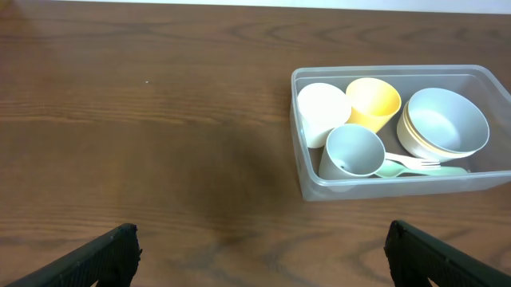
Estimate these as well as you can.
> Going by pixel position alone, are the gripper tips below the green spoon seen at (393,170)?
Yes.
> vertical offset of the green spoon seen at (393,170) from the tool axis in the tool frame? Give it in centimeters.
Shift 14.2 centimeters down.
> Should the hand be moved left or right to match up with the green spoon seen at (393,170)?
The answer is right.
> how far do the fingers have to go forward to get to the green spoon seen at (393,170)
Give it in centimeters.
27.5 centimeters ahead.
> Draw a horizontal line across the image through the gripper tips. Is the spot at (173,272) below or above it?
In the image, the spot at (173,272) is below the gripper tips.
